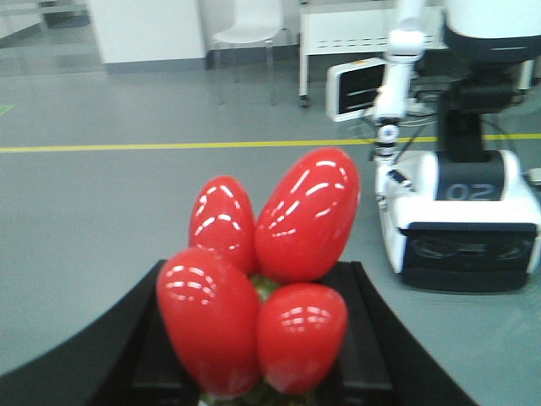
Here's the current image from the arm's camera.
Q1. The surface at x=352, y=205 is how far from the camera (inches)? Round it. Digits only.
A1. 4

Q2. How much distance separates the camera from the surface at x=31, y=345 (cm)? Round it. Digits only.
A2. 144

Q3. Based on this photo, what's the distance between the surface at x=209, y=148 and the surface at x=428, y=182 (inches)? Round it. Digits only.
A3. 60

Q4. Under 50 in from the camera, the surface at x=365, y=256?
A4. No.

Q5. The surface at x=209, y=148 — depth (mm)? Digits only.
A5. 2629

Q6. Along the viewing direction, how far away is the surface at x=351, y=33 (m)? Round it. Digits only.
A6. 2.77

